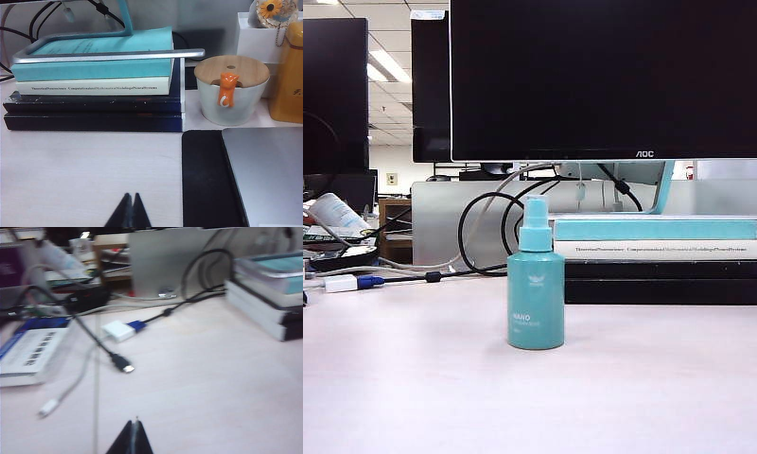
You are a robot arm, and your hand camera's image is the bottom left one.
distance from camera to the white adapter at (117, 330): 413 mm.
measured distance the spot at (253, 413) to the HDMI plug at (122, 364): 190 mm.
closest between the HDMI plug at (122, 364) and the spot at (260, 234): The HDMI plug at (122, 364).
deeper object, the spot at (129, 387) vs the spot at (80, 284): The spot at (80, 284).
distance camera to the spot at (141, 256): 513 mm.
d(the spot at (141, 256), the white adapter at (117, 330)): 212 mm.
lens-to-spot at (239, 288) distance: 492 mm.
